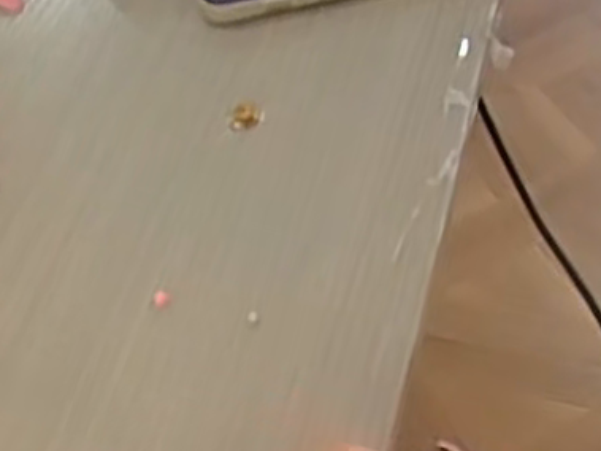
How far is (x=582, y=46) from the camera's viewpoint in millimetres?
1513

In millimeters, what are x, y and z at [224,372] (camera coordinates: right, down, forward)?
(-26, 49, 390)

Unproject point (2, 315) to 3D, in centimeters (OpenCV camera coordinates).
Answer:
(-10.6, 3.2, 41.2)

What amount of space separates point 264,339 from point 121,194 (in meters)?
0.089

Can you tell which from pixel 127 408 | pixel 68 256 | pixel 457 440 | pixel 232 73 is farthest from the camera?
pixel 457 440

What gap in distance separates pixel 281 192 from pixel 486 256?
919 mm

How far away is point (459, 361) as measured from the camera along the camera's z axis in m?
1.221

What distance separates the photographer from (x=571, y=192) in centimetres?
138.1

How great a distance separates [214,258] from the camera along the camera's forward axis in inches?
16.35

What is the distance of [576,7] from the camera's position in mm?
1557

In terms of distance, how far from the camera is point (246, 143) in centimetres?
45.0

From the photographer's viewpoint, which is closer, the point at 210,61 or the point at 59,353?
the point at 59,353

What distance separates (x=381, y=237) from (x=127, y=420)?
0.370 ft

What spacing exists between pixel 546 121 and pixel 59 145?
1067 mm

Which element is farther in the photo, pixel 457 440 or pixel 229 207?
pixel 457 440

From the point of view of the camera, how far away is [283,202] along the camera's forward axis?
17.08 inches

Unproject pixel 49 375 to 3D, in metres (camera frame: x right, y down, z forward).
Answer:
(-0.085, 0.050, 0.394)

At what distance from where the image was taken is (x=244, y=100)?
46.0 cm

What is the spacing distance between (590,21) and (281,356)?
1.259 metres

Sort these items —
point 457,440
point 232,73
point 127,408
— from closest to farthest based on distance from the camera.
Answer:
1. point 127,408
2. point 232,73
3. point 457,440

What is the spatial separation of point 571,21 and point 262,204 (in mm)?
1207

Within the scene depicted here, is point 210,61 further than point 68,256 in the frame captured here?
Yes

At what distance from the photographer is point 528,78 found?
1484mm
